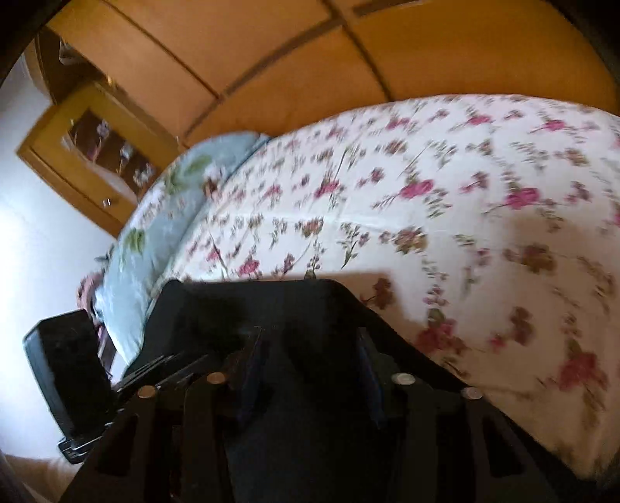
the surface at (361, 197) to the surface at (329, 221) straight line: 4 cm
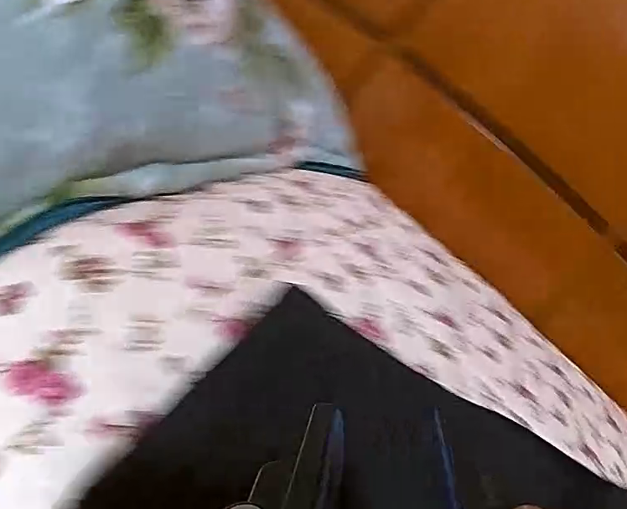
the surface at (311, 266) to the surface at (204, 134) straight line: 13 cm
